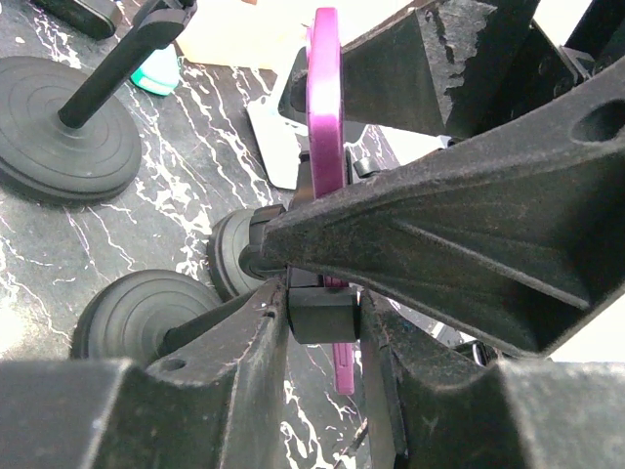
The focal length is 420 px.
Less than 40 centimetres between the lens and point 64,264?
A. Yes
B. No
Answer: A.
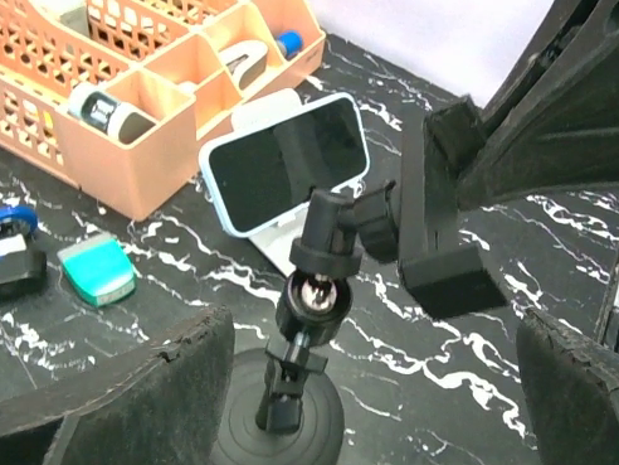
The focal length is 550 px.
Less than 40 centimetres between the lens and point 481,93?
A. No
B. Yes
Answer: A.
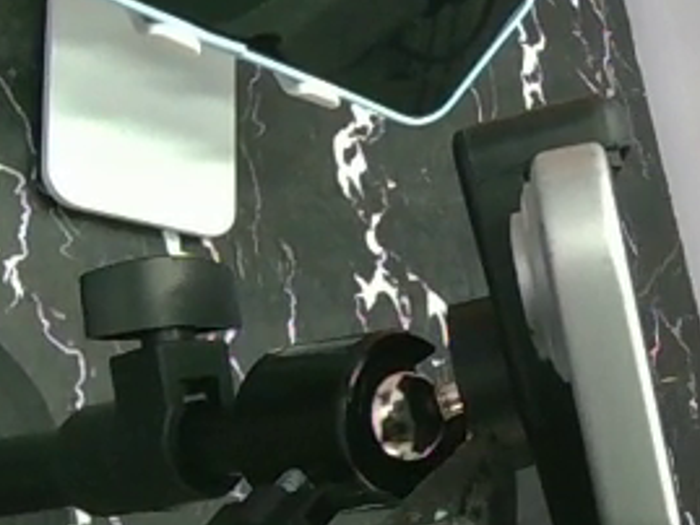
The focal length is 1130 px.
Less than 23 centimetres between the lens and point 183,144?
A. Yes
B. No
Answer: B.
